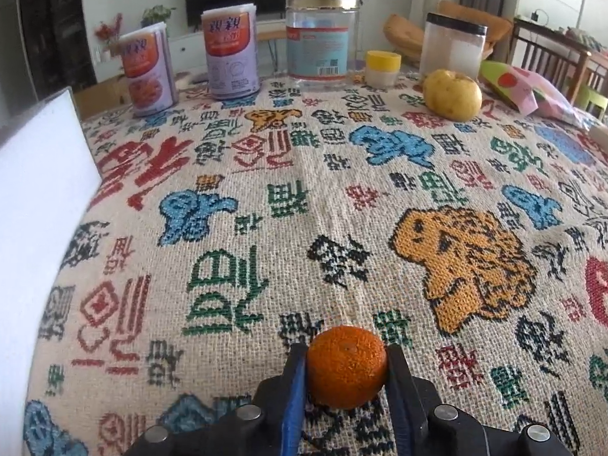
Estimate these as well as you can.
[request] Could you tell me the width of the small orange tangerine, in inches?
[reply] 1 inch.
[request] nearer the camera? the small orange tangerine or the black-lidded container
[reply] The small orange tangerine.
[request] Distance of the yellow-lidded cup from the lens, in inches?
[reply] 13 inches.
[request] If you stretched a string from the yellow apple located at (452,93) straight to the small orange tangerine located at (346,365), how long would it be, in inches?
[reply] 12 inches.
[request] Which is further into the scene, the yellow apple or the patterned tablecloth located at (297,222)?
[reply] The yellow apple.
